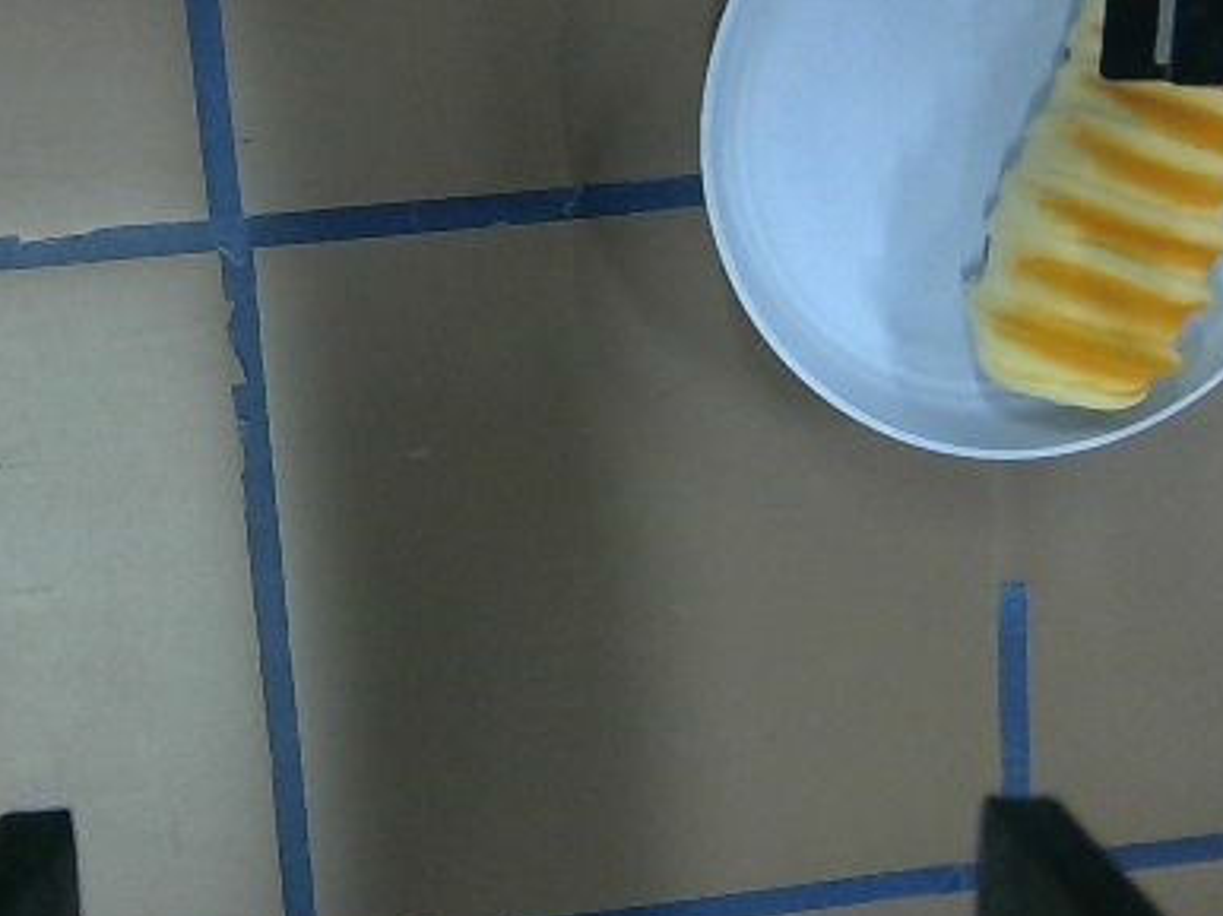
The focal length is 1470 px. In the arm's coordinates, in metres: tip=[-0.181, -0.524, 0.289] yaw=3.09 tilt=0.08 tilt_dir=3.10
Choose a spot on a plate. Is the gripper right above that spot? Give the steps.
Plate: pixel (876, 144)
Where the gripper would land: (378, 386)
Offset right in the picture ≈ 0.154 m
Offset up in the picture ≈ 0.071 m
Picture right, in the arm's axes = (cos(yaw), sin(yaw)) = (cos(3.09), sin(3.09)) = (-0.999, 0.052)
Picture up, in the arm's axes = (-sin(yaw), cos(yaw)) = (-0.052, -0.999)
Move = offset right × picture right + offset up × picture up = 0.154 × (-0.999, 0.052) + 0.071 × (-0.052, -0.999) = (-0.158, -0.063) m
Target = tip + move = (-0.181, -0.524) + (-0.158, -0.063) = (-0.339, -0.587) m
Length of the move = √((-0.158)² + (-0.063)²) = 0.170 m
Lined up (within 0.02 m)? 0.170 ≥ 0.02, so no
